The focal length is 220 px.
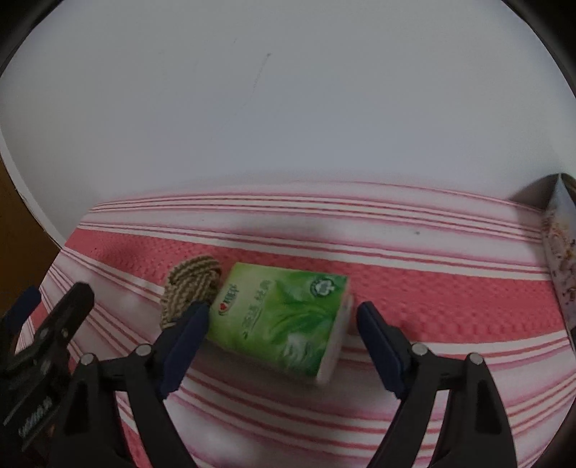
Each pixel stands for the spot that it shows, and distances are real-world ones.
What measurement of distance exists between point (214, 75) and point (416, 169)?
0.225m

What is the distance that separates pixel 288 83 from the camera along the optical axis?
15.4cm

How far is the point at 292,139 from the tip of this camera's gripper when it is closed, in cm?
16.7

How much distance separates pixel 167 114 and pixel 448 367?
0.323 meters

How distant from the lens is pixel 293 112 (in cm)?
17.6

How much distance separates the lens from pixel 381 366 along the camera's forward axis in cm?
8.2

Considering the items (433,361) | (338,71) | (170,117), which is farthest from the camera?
(170,117)

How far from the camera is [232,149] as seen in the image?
8.70 inches

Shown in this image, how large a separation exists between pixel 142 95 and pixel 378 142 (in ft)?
0.929

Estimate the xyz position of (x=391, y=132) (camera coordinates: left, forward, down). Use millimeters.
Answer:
(-101, 168, -115)

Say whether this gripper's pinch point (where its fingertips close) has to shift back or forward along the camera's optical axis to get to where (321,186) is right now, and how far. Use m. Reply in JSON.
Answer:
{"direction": "forward", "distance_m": 0.101}

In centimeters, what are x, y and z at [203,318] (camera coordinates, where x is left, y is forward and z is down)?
(4.8, 11.7, 3.8)

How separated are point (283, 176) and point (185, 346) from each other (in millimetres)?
201

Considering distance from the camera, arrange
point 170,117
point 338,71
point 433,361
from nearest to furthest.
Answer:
point 433,361 → point 338,71 → point 170,117

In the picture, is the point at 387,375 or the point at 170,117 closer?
the point at 387,375

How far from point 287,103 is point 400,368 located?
0.216 meters

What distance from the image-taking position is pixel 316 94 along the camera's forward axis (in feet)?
0.518

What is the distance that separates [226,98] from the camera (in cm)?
17.2

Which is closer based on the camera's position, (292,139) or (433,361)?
(433,361)

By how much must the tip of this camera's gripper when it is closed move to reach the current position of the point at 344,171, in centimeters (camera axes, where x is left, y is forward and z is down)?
(-6.1, 8.4, -12.2)

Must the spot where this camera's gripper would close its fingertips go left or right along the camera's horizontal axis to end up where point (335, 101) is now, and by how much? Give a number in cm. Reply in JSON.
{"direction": "right", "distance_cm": 4.4}

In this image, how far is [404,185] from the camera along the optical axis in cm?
19.8

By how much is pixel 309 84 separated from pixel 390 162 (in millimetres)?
109

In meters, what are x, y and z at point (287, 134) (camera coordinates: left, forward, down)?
(-0.002, 0.197, -0.118)

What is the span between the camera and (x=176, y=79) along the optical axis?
0.511ft

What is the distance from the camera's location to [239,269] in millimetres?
137

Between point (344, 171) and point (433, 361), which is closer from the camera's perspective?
point (433, 361)
